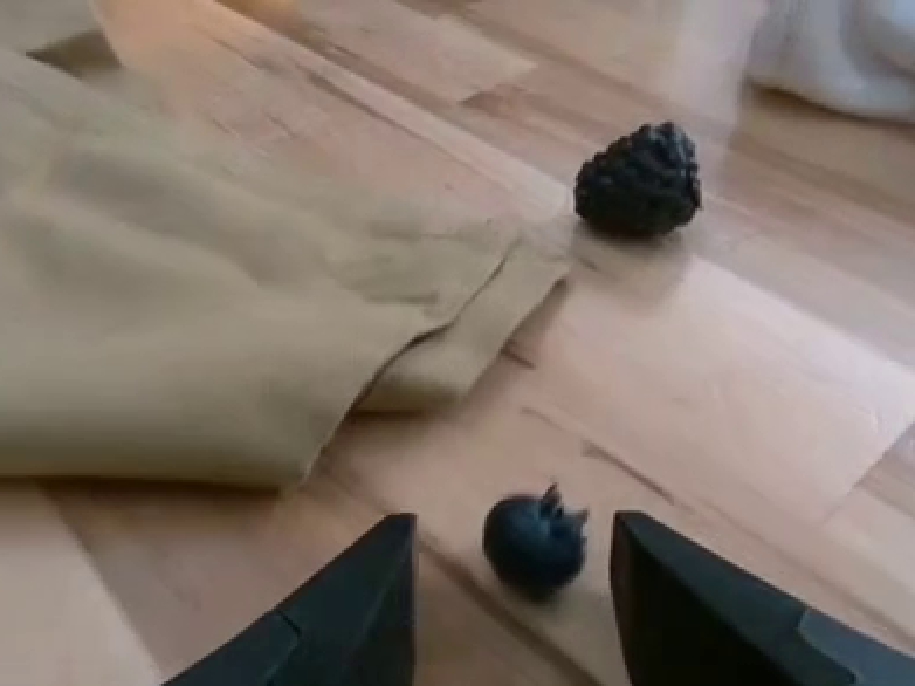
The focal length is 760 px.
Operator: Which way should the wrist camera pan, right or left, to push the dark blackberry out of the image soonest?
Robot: left
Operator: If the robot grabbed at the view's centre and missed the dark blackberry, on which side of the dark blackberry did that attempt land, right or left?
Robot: left
